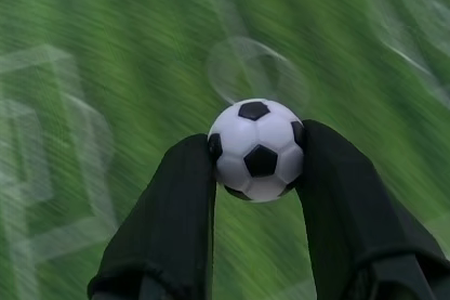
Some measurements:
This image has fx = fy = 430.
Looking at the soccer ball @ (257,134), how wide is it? 2.0 centimeters
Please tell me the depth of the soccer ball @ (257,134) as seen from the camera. 8.9 centimeters
